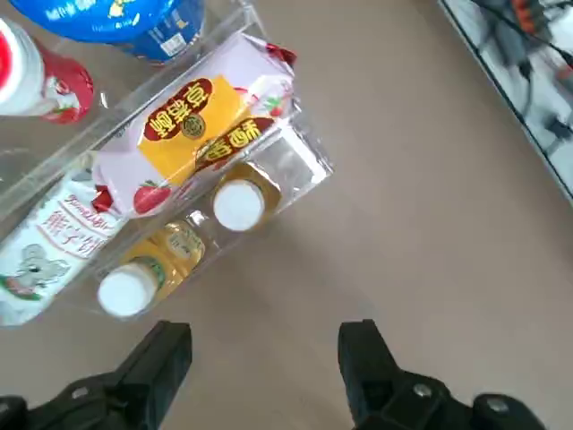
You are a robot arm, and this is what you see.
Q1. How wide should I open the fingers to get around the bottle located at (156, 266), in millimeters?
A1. around 57 mm

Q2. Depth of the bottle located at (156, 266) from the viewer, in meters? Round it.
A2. around 0.32 m

